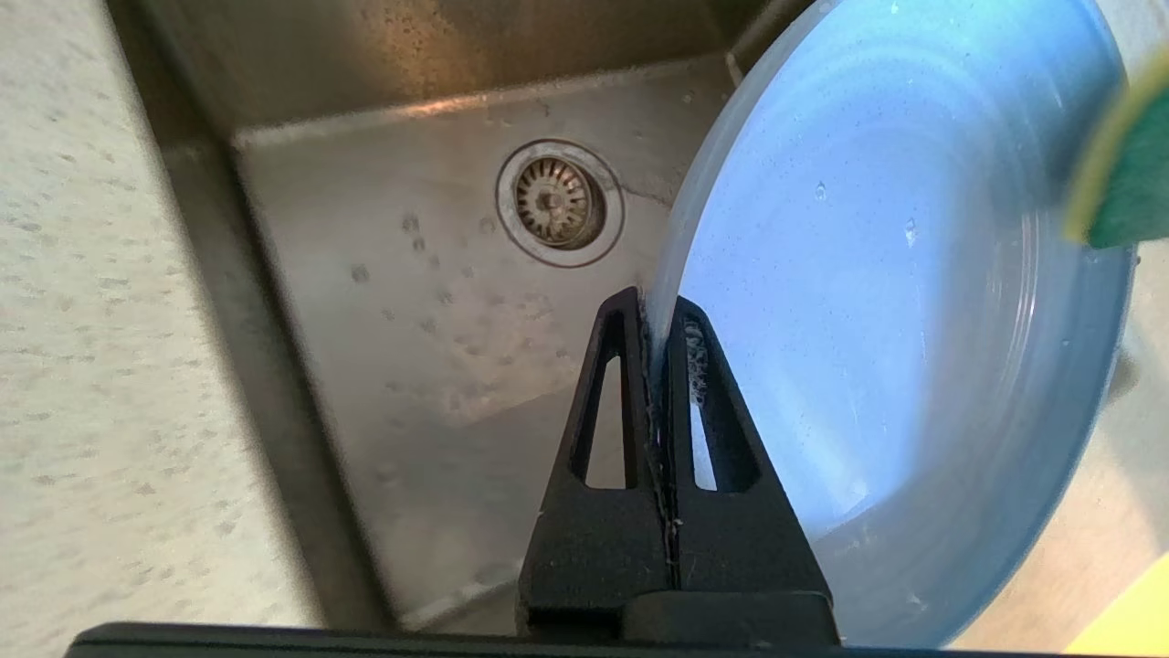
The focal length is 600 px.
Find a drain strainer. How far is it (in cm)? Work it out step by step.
Pixel: (558, 195)
Edges: (560, 141), (560, 266)
Size in the image = 266 − 141 = 125 px
Physical size ≈ 11.7 cm
Depth = focal length × physical size / size in the image = 600 × 11.7 / 125 = 56.2 cm
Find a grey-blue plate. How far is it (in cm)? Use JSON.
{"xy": [915, 316], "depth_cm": 19.0}
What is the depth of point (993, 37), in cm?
16.2
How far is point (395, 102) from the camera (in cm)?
46.9
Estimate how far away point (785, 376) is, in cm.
16.9
